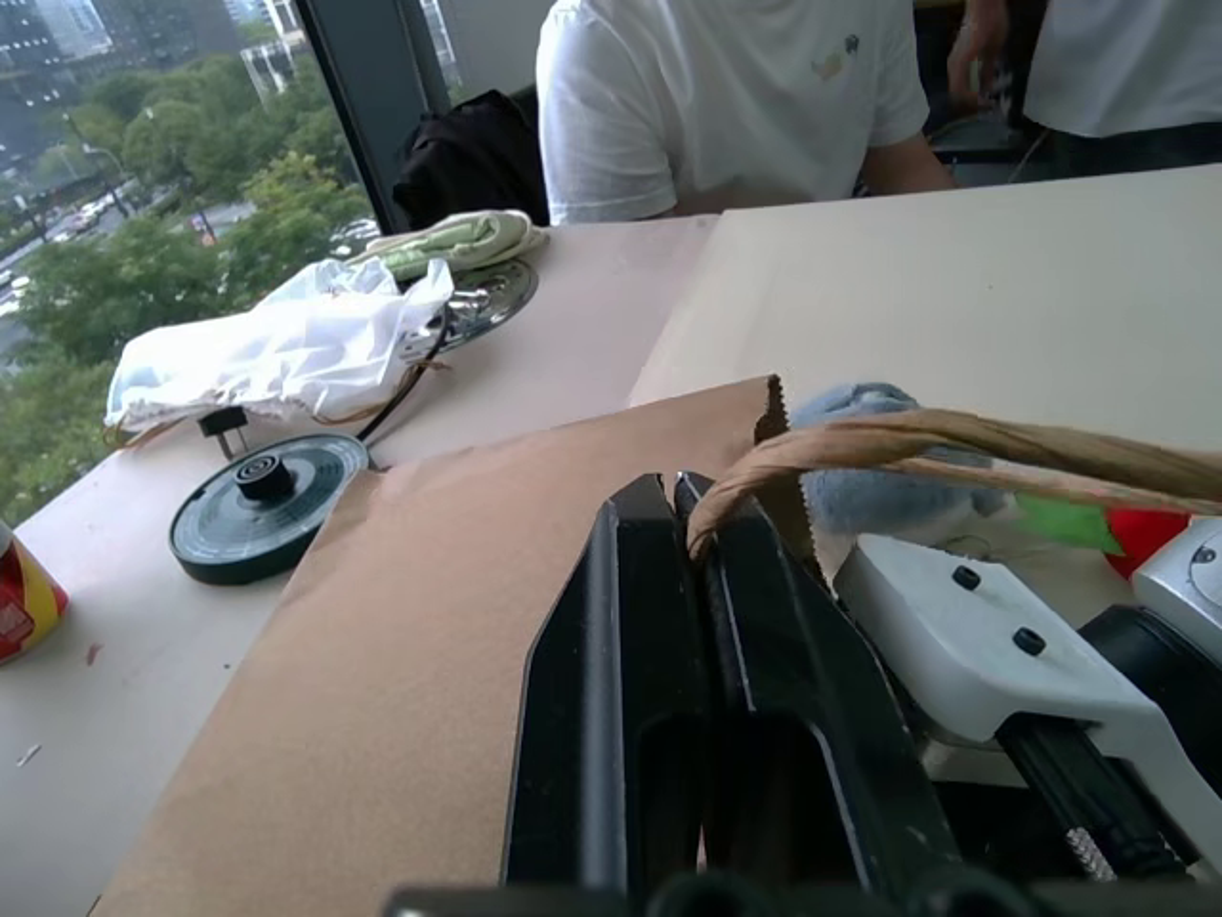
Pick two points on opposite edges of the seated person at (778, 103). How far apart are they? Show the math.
Real size ≈ 43.5 cm
Opposite edges: (540, 113), (925, 98)
Apparent size = √((925 - 540)² + (113 - 98)²) = 385 px
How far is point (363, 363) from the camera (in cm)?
49.6
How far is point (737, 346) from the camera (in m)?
0.475
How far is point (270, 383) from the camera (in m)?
0.493
